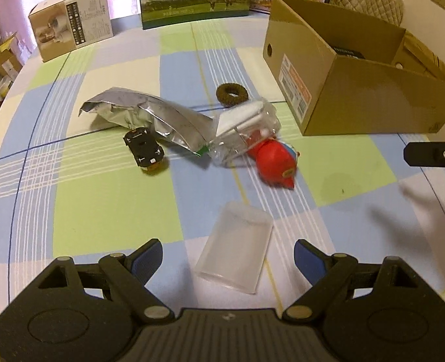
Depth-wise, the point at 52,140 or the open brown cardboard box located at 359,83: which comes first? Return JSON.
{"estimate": "open brown cardboard box located at 359,83"}
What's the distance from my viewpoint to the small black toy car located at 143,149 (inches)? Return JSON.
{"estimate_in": 10.3}
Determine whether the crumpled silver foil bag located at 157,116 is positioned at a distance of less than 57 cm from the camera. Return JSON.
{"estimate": true}
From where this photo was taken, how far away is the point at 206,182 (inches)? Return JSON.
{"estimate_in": 10.4}
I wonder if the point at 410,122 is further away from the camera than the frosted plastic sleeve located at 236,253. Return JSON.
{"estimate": true}
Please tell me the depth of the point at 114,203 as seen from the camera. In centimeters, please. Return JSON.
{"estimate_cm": 24.4}
